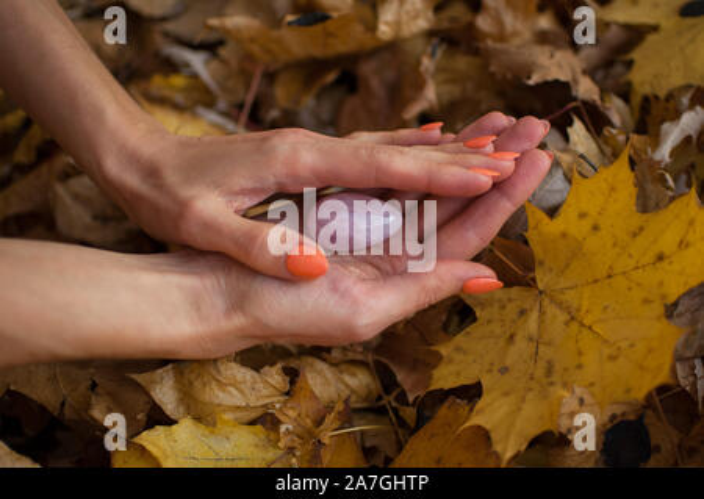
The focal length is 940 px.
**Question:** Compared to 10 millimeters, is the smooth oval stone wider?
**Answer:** yes

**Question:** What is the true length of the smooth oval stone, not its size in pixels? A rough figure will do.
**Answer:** ~41 millimeters

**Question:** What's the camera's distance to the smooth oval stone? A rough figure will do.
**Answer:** ~398 millimeters

